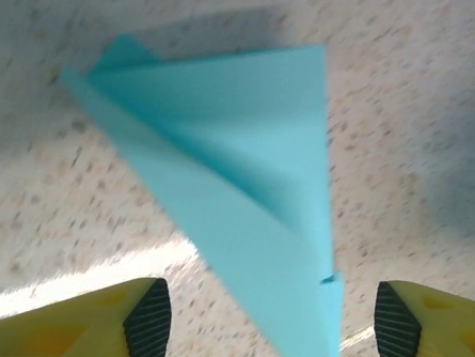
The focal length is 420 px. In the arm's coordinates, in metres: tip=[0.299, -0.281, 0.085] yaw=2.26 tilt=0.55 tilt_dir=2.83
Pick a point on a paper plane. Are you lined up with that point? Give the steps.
Paper plane: at (235, 179)
Where the gripper would land: (187, 206)
Error right in the picture ~ 0.017 m
Error up in the picture ~ 0.009 m
Picture right, in the arm's axes = (cos(yaw), sin(yaw)) = (cos(2.26), sin(2.26)) = (-0.636, 0.772)
Picture up, in the arm's axes = (-sin(yaw), cos(yaw)) = (-0.772, -0.636)
Move = error right * picture right + error up * picture up = 0.017 * (-0.636, 0.772) + 0.009 * (-0.772, -0.636) = (-0.018, 0.007) m
Target = tip + move = (0.299, -0.281) + (-0.018, 0.007) = (0.281, -0.274) m
Distance to move = sqrt((-0.018)**2 + 0.007**2) = 0.019 m
Lined up (within 0.02 m)? 0.019 < 0.02, so yes
